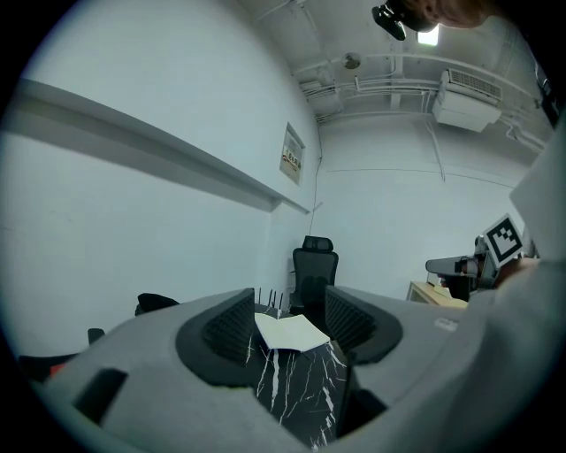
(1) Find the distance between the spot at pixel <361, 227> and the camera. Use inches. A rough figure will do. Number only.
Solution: 60
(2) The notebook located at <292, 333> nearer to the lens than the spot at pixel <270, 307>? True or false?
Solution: True.
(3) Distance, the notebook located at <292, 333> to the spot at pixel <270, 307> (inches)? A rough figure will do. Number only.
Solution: 9
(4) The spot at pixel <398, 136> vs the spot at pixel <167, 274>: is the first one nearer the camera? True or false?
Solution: False.
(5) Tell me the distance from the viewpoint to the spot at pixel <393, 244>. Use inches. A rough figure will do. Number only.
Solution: 52
